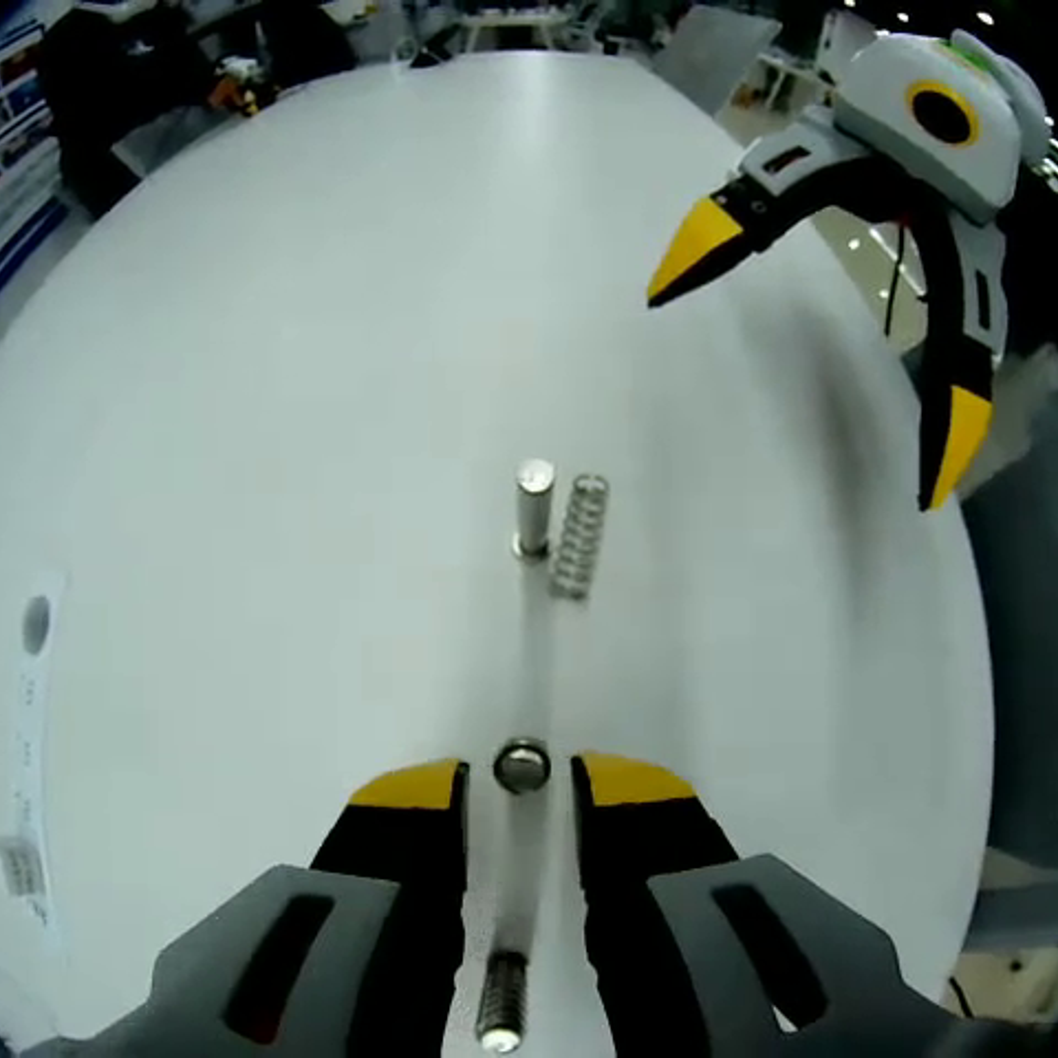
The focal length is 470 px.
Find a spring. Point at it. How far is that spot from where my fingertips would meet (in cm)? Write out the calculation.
Where the fingertips would meet: at (523, 759), depth: about 11.6 cm
Spring: at (574, 563), depth: about 18.7 cm
Ahead = object depth - fingertip depth = 18.7 - 11.6 = 7.1 cm
Right of the fingertips: about 2.2 cm
Down from the fingertips: about -4.9 cm
Distance = sqrt(ahead^2 + right^2 + down^2) = sqrt(7.1^2 + 2.2^2 + (-4.9)^2) = 8.9 cm
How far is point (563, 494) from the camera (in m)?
0.203
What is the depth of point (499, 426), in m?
0.218
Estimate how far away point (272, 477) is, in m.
0.212
